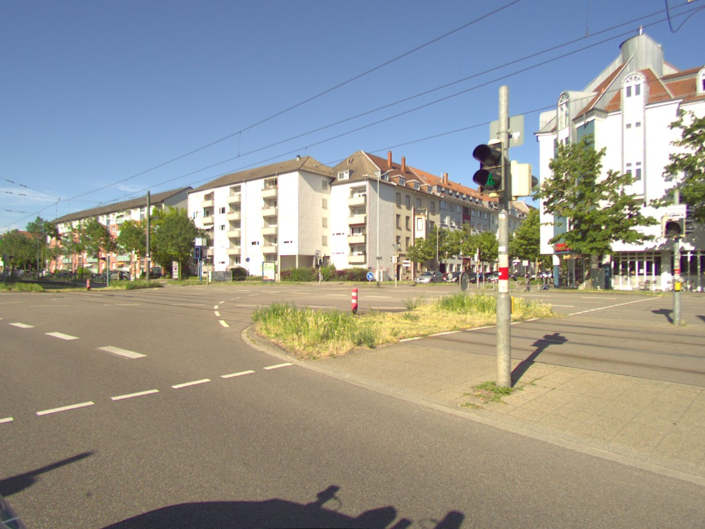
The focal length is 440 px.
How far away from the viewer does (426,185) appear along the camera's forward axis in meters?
80.7

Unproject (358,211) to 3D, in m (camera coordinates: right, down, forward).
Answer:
(0.80, -7.36, 63.38)

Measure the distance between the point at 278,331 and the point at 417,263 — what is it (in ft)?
211

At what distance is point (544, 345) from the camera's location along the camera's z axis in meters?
8.37

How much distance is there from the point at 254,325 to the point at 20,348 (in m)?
4.66

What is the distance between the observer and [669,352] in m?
7.66

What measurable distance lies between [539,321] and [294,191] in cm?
5043

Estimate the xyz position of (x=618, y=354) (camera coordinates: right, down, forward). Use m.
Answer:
(4.28, 1.41, 7.41)

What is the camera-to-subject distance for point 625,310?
16.6m

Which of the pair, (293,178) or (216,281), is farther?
(293,178)

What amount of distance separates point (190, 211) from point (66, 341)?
71.2 m

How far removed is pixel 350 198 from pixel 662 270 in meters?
37.5

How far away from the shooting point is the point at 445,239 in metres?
66.8

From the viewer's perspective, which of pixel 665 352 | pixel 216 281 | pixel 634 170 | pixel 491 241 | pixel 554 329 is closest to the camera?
pixel 665 352

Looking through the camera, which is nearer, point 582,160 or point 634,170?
point 582,160

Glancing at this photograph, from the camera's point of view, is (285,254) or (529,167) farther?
(285,254)

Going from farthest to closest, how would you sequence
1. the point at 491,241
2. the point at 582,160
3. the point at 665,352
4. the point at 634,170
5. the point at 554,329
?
the point at 491,241 > the point at 634,170 > the point at 582,160 > the point at 554,329 > the point at 665,352

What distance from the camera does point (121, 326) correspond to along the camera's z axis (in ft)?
36.9

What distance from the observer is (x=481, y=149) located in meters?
4.97

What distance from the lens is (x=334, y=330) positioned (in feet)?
27.6

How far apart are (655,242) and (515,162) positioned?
36.0 metres

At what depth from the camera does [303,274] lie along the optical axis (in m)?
56.1

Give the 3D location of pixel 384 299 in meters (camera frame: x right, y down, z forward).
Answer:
(1.58, 1.74, 22.47)
